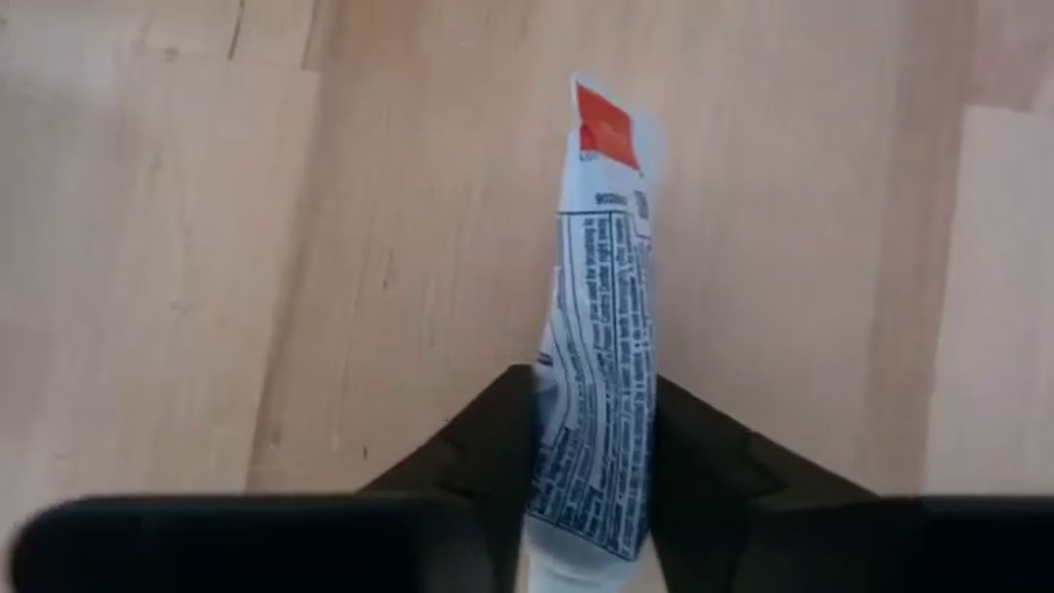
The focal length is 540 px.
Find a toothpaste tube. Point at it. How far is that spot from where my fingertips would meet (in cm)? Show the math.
Where the fingertips would meet: pixel (580, 395), depth ~ 11.0 cm
Toothpaste tube: pixel (595, 369), depth ~ 8.2 cm
Forward = object depth - fingertip depth = 8.2 - 11.0 = -2.8 cm
Right of the fingertips ~ 0.0 cm
Down from the fingertips ~ -0.9 cm
Straight-line distance = sqrt(forward**2 + right**2 + down**2) = sqrt((-2.8)**2 + 0.0**2 + (-0.9)**2) = 2.9 cm
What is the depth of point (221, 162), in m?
0.108
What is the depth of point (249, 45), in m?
0.110
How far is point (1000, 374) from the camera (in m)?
0.103
